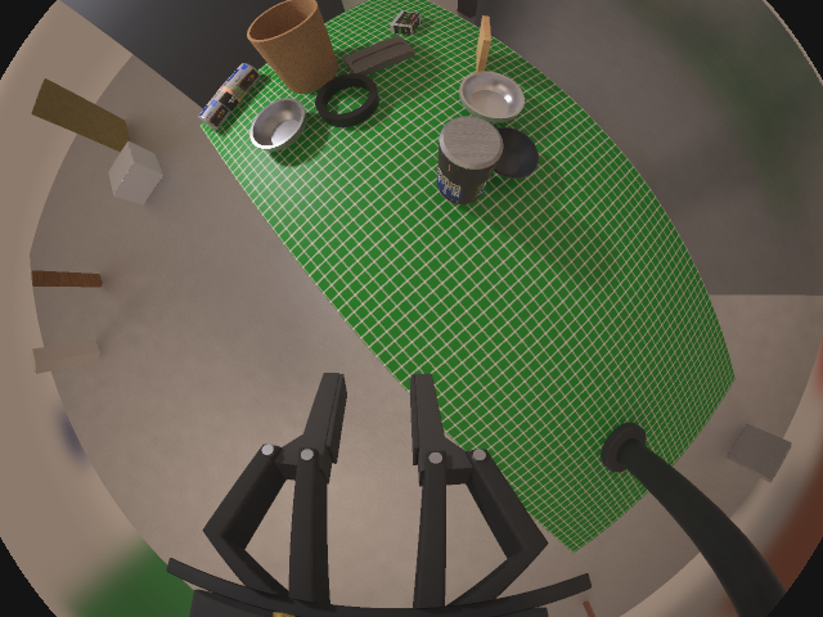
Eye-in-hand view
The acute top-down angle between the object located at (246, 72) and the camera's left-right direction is 55°.
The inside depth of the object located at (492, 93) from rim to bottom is 2.8 centimeters.
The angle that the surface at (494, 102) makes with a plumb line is 90°.
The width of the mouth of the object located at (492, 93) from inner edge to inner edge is 8.9 centimeters.
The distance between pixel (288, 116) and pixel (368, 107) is 14.2 centimeters.
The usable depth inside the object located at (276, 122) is 3.4 centimeters.
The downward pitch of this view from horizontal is 86°.
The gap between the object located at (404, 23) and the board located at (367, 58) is 2.2 centimeters.
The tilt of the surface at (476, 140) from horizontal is 0°.
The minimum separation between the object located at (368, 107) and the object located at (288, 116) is 1.7 centimeters.
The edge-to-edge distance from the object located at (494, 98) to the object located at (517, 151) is 1.3 centimeters.
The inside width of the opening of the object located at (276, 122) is 8.7 centimeters.
